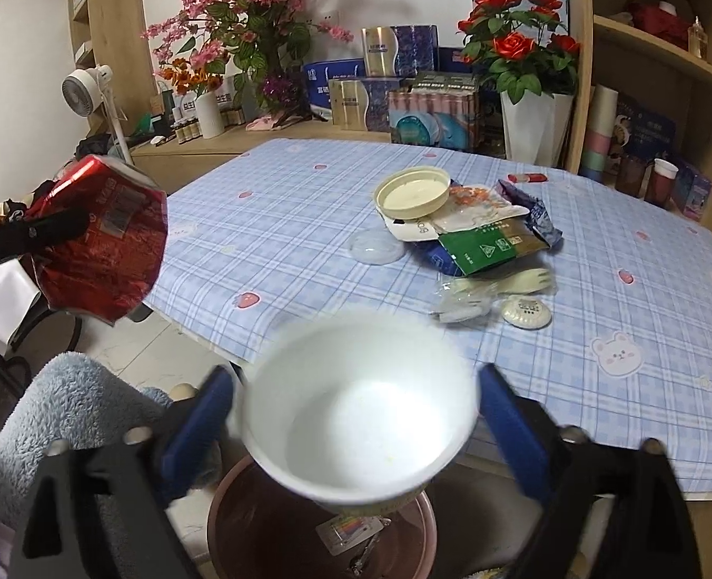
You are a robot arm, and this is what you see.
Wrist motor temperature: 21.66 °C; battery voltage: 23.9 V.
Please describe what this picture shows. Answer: The picture shows a gripper with a white bowl above a bin, beside a table with a blue checked cover that holds a pile of used packaging, with flowers and boxes in the background.
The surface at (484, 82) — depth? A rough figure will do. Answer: approx. 56cm
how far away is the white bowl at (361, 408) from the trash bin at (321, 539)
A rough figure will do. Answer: approx. 53cm
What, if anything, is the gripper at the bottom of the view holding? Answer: A white bowl
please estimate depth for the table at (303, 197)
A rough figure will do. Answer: approx. 51cm
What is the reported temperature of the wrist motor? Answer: The wrist motor temperature is 21.66 °C.
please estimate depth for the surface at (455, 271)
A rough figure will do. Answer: approx. 31cm
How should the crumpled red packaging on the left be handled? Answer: It should be gripped firmly but gently, as thin packaging may tear or spill any remaining contents.
